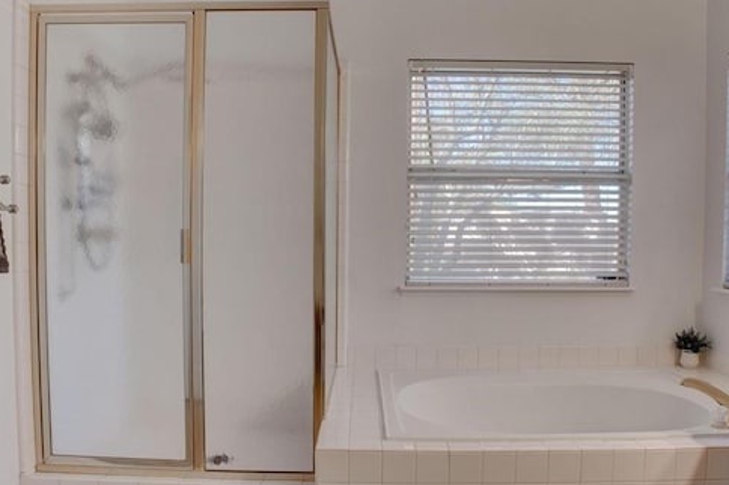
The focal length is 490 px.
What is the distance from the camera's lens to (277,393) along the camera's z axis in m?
2.27

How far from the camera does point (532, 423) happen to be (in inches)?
93.6

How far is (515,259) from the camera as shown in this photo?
2.59 m

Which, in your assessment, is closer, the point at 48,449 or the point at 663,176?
the point at 48,449

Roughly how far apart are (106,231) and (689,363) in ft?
9.74

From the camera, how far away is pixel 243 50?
228 centimetres

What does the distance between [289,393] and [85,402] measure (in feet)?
2.93

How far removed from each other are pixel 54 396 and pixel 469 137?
2.24 metres

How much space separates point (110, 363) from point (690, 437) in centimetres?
246

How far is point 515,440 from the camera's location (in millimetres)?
1649

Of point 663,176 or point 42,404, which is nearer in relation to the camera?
point 42,404

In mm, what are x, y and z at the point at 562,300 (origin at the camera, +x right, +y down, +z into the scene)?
(1075, 314, 2592)

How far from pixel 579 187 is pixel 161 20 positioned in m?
2.13

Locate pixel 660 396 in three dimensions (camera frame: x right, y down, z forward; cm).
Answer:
(140, 73, 223)

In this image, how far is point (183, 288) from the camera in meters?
2.12

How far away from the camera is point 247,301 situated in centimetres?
232

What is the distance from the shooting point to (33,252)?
2.04m

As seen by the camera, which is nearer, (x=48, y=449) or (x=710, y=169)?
(x=48, y=449)

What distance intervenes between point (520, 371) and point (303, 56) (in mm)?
1896

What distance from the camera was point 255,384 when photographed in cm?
229

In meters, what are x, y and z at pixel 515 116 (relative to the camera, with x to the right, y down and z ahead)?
(0.81, -0.67, 2.57)
